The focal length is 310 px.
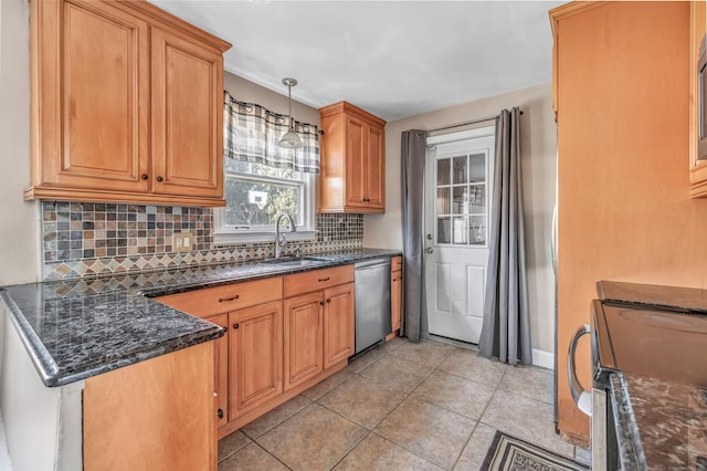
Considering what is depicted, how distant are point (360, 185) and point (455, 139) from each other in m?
1.08

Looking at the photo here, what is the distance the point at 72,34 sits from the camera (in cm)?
146

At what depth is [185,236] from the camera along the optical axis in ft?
7.02

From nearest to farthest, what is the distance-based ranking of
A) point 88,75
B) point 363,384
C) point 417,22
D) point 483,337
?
1. point 88,75
2. point 417,22
3. point 363,384
4. point 483,337

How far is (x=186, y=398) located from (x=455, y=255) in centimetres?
282

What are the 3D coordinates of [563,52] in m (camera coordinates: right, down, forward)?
(1.18, -1.03, 1.72)

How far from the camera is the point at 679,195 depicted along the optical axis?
1.45m

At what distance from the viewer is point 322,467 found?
5.14 feet

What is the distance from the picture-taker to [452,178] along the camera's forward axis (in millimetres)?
3213

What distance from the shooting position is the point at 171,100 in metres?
1.78

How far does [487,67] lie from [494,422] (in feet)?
8.37

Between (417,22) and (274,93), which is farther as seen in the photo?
(274,93)

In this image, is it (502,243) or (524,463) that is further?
(502,243)

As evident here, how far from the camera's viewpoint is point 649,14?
4.95 ft

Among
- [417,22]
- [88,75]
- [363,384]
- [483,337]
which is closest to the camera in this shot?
[88,75]

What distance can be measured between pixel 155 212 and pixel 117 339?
4.71 feet

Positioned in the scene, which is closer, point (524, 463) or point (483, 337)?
point (524, 463)

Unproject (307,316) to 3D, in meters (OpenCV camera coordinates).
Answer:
(-0.34, 0.60, 2.26)

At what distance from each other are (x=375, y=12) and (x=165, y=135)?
4.62ft

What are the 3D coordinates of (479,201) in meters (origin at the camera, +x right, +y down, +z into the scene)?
(1.26, -0.34, 3.05)

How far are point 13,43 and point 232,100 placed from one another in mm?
1150

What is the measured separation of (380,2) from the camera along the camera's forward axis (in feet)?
5.63

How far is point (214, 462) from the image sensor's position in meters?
0.90
